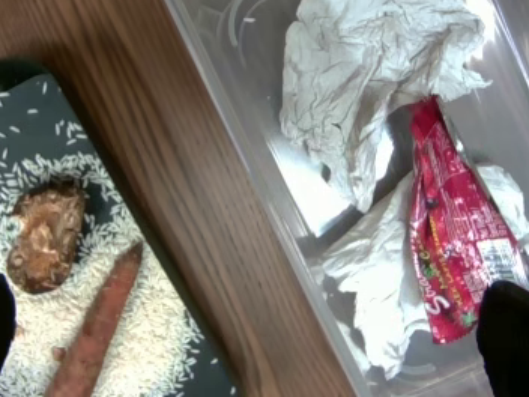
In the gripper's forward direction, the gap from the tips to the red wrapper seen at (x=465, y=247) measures 145 millimeters.
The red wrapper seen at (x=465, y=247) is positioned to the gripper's right.
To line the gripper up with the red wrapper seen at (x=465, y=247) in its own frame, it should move 122 millimeters to the right and 108 millimeters down.
